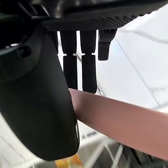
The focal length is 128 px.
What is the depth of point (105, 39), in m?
0.13
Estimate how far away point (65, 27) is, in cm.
7.2
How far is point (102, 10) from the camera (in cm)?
5.2
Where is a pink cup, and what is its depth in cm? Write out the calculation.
Pixel: (134, 127)
Edges: (136, 149), (147, 109)
Apparent size = sqrt((147 - 136)**2 + (149 - 109)**2) = 41 px
Actual size ~ 2.3 cm
Distance = focal length * actual size / apparent size = 128 * 2.3 / 41 = 7.2 cm
